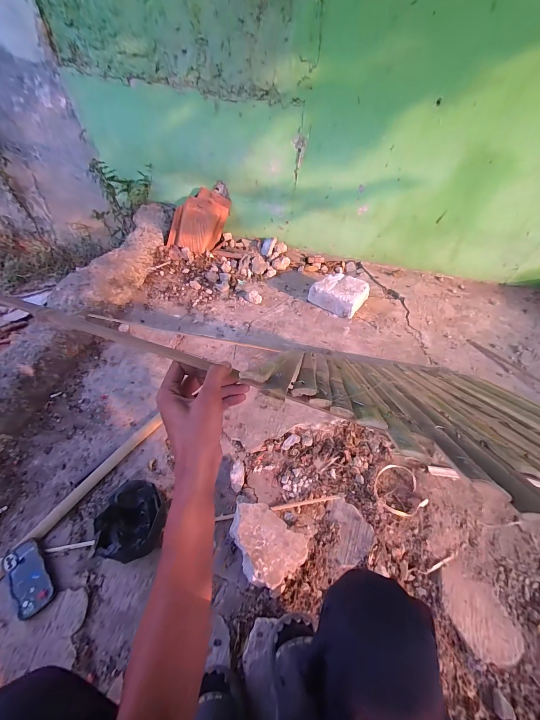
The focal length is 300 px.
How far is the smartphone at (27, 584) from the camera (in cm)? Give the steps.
Edges: (15, 546), (39, 612)
Real span across the line of sight ≈ 17.2 cm
Span in pixels = √((39 − 15)² + (612 − 546)²) = 70 px
Distance = focal length × real span / span in pixels = 300 × 17.2 / 70 = 73.7 cm
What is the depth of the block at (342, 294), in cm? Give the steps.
Edges: (315, 282), (362, 305)
Real span across the line of sight ≈ 24.8 cm
Span in pixels = √((362 − 315)² + (305 − 282)²) = 52 px
Distance = focal length × real span / span in pixels = 300 × 24.8 / 52 = 143.1 cm
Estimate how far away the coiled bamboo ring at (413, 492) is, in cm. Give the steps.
Edges: (384, 466), (411, 517)
Real span across the line of sight ≈ 16.9 cm
Span in pixels = √((411 − 384)² + (517 − 466)²) = 58 px
Distance = focal length × real span / span in pixels = 300 × 16.9 / 58 = 87.4 cm
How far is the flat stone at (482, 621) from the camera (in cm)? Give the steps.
Edges: (446, 565), (513, 666)
Real span across the line of sight ≈ 28.4 cm
Span in pixels = √((513 − 446)² + (666 − 565)²) = 121 px
Distance = focal length × real span / span in pixels = 300 × 28.4 / 121 = 70.4 cm
